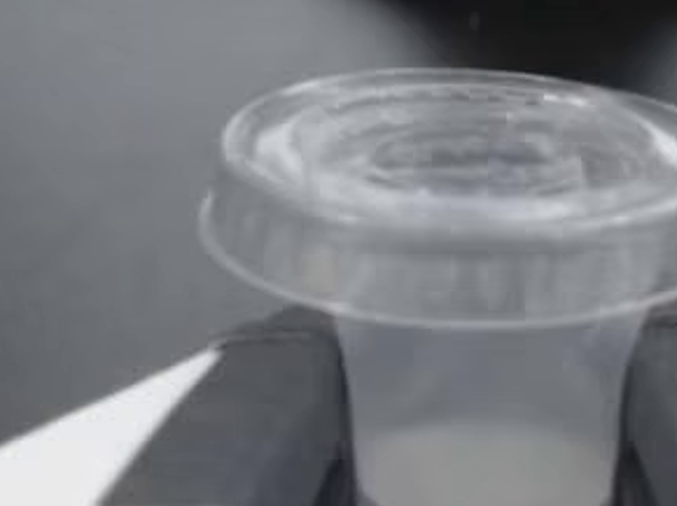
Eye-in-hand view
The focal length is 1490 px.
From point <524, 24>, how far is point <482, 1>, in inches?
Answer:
0.8 inches
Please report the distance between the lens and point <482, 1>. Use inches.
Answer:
19.1 inches
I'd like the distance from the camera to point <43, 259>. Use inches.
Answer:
14.9 inches
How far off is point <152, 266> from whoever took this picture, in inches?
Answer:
14.7 inches
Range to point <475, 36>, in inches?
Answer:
18.3 inches
